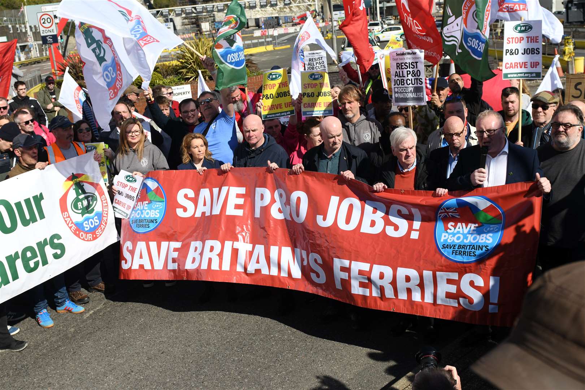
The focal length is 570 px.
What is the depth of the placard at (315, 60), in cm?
735.2
